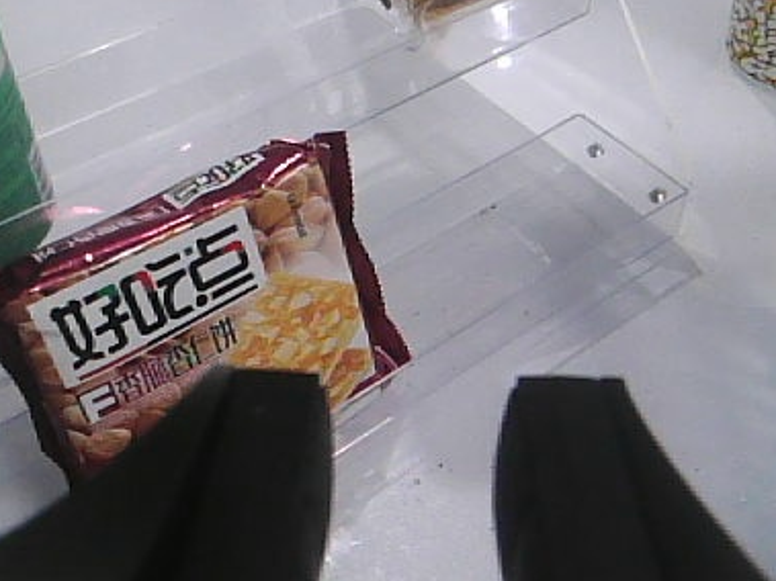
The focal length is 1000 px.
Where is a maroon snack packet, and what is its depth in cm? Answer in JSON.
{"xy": [240, 266], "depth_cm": 36.7}
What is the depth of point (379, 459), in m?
0.429
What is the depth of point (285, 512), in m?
0.087
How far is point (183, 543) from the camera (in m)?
0.082
